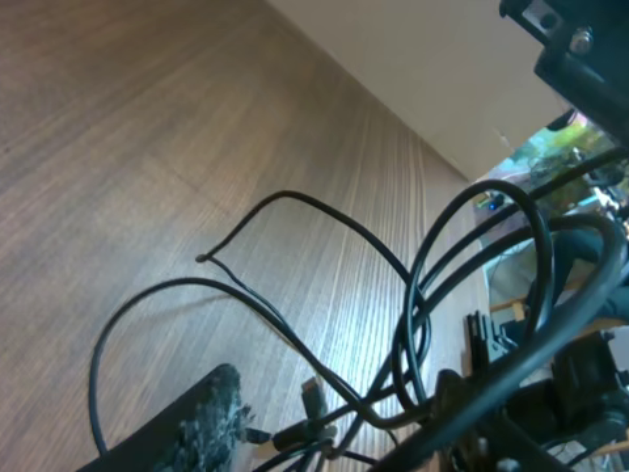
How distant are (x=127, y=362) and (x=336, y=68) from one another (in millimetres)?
624

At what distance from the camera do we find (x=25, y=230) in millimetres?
293

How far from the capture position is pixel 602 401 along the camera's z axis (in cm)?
36.2

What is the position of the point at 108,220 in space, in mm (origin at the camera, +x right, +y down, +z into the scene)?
(-156, -11, 332)

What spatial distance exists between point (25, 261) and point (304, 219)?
0.261m

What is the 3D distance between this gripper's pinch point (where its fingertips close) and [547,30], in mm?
157

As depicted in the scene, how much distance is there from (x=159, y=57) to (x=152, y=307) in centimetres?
29.8

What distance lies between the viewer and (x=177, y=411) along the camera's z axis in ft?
0.234

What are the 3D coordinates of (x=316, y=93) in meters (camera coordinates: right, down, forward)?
(0.004, -0.218, 0.654)

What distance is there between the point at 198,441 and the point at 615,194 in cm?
224.5

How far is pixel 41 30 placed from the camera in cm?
39.2

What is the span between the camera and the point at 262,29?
2.160ft

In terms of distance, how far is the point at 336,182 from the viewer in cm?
55.4

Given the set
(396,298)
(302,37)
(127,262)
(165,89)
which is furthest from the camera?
(302,37)

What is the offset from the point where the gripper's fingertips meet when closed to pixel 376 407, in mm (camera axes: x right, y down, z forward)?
(53, 126, 299)

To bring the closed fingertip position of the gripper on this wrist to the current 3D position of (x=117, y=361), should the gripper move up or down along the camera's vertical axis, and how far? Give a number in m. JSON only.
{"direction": "down", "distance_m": 0.047}

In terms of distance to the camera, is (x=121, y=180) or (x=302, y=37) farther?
(x=302, y=37)

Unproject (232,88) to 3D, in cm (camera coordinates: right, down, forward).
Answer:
(-9.9, -18.0, 52.7)

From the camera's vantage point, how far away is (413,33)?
2.340 feet

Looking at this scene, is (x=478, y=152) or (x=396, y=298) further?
(x=478, y=152)

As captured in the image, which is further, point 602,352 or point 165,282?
point 602,352

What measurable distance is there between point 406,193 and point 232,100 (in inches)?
11.82

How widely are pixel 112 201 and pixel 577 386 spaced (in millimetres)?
445

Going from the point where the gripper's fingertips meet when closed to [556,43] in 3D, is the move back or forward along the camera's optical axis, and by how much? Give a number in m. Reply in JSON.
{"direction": "forward", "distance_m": 0.049}

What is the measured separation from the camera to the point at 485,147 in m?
0.811

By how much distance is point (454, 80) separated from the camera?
0.748 metres

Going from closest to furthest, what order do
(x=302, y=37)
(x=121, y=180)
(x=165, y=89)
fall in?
1. (x=121, y=180)
2. (x=165, y=89)
3. (x=302, y=37)
